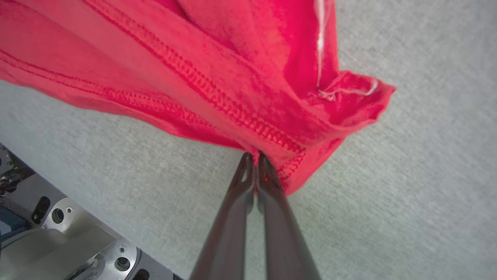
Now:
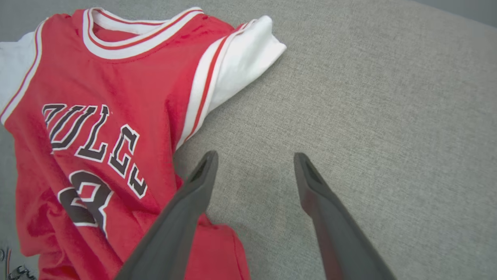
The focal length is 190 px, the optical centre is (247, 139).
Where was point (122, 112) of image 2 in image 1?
out of view
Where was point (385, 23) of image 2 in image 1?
out of view
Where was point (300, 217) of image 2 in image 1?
out of view
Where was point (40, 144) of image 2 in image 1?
out of view
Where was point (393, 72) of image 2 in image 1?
out of view
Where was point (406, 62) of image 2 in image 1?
out of view
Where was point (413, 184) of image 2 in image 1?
out of view
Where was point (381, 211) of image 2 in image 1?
out of view
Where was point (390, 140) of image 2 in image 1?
out of view
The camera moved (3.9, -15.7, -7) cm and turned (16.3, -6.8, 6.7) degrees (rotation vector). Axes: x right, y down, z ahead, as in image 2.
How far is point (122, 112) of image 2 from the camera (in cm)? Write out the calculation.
In image 1: out of view, so can't triangulate
Depth ≈ 17.8 cm
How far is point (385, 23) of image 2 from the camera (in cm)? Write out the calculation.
In image 1: out of view, so can't triangulate
Depth ≈ 19.4 cm
